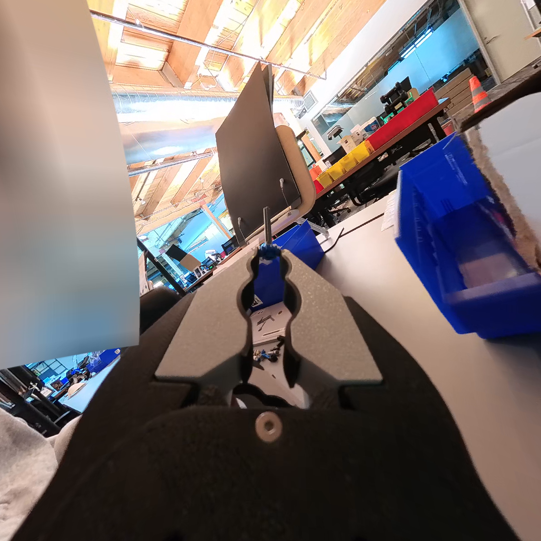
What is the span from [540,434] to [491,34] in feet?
26.303

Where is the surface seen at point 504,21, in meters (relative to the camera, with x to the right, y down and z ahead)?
(4.502, -4.796, 4.372)

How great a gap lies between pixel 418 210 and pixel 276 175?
1.375 feet

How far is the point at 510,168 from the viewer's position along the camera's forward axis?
10.7 cm

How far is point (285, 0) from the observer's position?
3.306 meters

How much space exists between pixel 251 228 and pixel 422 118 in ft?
4.645

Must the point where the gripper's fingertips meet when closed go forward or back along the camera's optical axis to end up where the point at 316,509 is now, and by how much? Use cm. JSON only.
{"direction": "back", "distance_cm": 11.3}

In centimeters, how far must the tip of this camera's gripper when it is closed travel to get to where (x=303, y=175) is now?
45.4

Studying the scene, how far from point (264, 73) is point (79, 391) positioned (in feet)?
6.635

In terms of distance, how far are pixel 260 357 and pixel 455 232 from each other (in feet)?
1.057

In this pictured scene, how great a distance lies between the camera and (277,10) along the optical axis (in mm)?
3408

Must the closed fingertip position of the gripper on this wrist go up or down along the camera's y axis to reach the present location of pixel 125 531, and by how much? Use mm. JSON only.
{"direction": "down", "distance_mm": 57}

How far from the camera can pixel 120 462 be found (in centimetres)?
4.5

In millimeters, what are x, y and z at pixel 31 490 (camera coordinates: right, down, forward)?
(-228, 211, 217)

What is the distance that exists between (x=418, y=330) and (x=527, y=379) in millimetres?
79

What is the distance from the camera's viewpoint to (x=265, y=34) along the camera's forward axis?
3.617 meters

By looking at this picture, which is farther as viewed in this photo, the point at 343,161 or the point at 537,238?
the point at 343,161

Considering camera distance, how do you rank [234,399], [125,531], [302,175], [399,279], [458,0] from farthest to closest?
[458,0] → [302,175] → [399,279] → [234,399] → [125,531]

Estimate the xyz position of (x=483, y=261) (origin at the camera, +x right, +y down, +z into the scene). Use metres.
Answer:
(0.214, -0.009, 0.228)

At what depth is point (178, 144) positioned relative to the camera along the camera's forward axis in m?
3.312

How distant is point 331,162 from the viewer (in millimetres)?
2302

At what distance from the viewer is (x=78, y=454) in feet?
0.160

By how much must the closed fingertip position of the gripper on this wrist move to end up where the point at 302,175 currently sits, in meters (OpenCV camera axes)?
(0.077, -0.215, 0.393)

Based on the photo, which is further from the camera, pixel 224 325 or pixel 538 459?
pixel 538 459

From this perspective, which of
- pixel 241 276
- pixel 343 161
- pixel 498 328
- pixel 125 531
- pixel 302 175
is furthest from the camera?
pixel 343 161

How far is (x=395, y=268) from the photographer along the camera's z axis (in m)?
0.323

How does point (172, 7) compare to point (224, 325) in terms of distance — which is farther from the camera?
point (172, 7)
